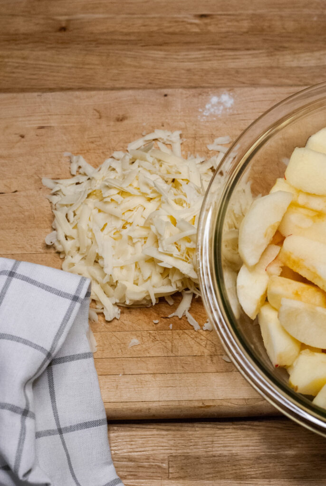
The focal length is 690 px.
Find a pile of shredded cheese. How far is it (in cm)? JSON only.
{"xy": [134, 223], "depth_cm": 60.7}
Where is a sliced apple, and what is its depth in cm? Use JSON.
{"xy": [262, 224], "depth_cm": 51.2}
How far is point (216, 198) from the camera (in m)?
0.557
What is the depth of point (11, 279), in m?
0.589
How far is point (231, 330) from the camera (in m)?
0.538
